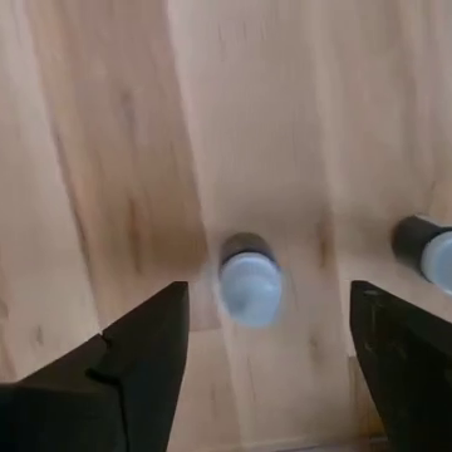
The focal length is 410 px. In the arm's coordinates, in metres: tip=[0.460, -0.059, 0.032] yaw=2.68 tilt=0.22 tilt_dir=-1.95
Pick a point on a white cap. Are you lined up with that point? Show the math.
White cap: at (250, 285)
Spot straight below the gripper: (273, 296)
Gap right in the image ≈ -0.006 m
Gap up in the image ≈ 0.004 m
Image right, in the arm's axes = (cos(yaw), sin(yaw)) = (cos(2.68), sin(2.68)) = (-0.895, 0.445)
Image up, in the arm's axes = (-sin(yaw), cos(yaw)) = (-0.445, -0.895)
Move = gap right * image right + gap up * image up = -0.006 * (-0.895, 0.445) + 0.004 * (-0.445, -0.895) = (0.004, -0.006) m
Target = tip + move = (0.460, -0.059) + (0.004, -0.006) = (0.464, -0.065) m
Length of the move = sqrt(0.004^2 + (-0.006)^2) = 0.007 m
Lined up (within 0.02 m)? 0.007 < 0.02, so yes
